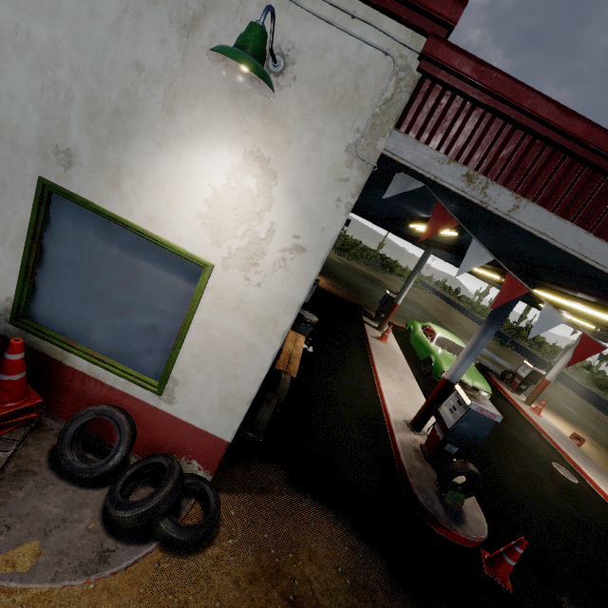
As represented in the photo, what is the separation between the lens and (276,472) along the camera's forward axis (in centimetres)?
427

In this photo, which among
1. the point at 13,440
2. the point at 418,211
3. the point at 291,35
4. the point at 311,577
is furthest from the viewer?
the point at 418,211

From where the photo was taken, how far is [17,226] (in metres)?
2.89

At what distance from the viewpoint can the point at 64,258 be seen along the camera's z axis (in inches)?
118

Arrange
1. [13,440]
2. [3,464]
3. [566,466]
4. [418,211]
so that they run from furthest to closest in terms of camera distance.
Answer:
[566,466] → [418,211] → [13,440] → [3,464]

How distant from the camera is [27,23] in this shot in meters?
2.42

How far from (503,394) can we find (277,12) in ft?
52.0

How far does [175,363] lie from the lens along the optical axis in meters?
3.14

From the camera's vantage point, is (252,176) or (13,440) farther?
(13,440)

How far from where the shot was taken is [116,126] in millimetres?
2568

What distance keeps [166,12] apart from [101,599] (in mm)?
4610

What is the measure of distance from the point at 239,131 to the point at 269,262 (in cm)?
109

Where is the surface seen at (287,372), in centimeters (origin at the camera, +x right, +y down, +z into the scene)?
(-29, 121, 536)

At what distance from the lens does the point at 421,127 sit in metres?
2.38

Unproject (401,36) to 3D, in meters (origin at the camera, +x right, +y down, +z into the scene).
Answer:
(0.71, -1.95, 2.21)

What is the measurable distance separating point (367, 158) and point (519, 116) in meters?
1.11

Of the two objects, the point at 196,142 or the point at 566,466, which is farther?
the point at 566,466

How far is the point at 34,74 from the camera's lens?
8.25 feet

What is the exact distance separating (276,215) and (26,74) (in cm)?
236

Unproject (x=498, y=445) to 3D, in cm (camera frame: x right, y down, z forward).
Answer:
(547, 397, 856)

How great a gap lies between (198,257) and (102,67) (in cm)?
166

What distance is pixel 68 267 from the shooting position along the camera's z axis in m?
3.02

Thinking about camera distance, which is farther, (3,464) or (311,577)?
(311,577)
